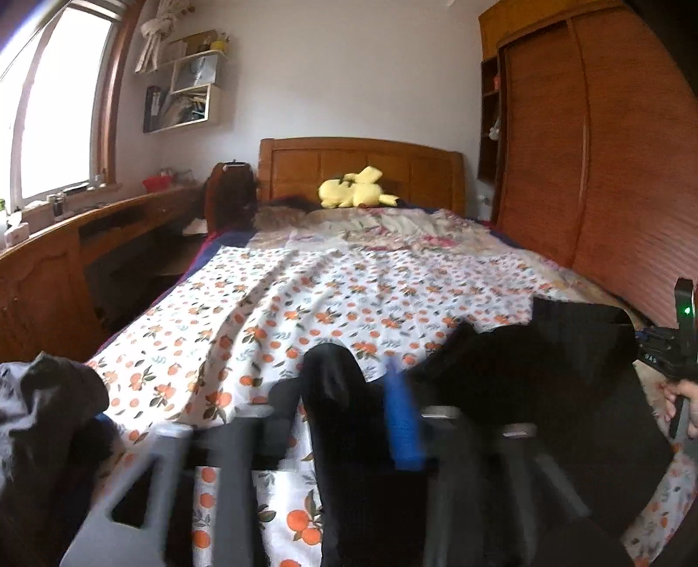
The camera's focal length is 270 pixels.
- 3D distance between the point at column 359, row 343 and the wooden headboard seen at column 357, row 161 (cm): 155.9
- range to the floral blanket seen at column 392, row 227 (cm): 141.3
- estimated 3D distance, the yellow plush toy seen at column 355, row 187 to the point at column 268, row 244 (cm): 79.4
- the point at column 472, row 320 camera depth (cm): 58.5
